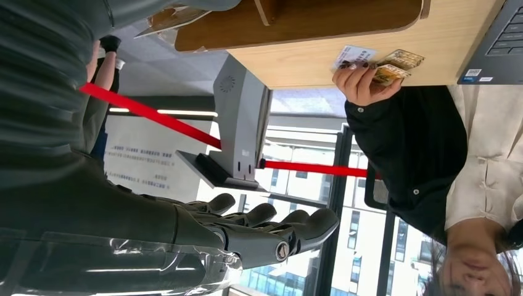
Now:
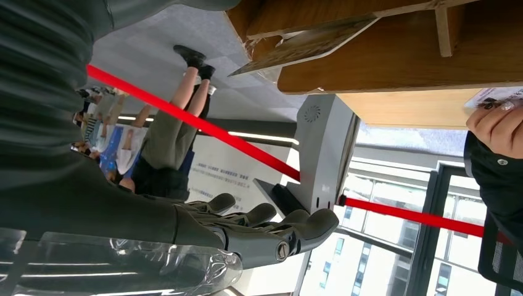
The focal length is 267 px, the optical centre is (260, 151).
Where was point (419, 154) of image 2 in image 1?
[327, 119]
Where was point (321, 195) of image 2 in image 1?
[241, 160]
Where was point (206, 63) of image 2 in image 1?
[111, 35]
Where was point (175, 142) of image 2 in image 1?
[82, 123]
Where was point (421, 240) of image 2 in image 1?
[333, 192]
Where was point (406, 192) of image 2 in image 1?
[320, 154]
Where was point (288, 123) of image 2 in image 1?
[207, 96]
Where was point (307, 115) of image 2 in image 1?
[222, 86]
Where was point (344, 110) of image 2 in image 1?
[257, 79]
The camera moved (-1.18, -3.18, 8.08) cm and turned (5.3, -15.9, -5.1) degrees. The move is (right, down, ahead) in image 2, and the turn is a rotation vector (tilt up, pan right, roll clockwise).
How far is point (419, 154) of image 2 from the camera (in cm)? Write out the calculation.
Match in image 1: (327, 119)
Lens distortion: small
Without the rotation = (327, 119) rotated by (-5.3, 15.9, 5.1) degrees = (415, 152)
Shift in x = 415 - 419 = -4 px, too small to triangulate
Estimated depth ~ 341.1 cm
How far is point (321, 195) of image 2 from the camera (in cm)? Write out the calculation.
Match in image 1: (241, 160)
Lens distortion: small
Without the rotation = (241, 160) rotated by (-5.3, 15.9, 5.1) degrees = (314, 187)
Shift in y = 187 - 195 = -8 px, too small to triangulate
Estimated depth ~ 128.9 cm
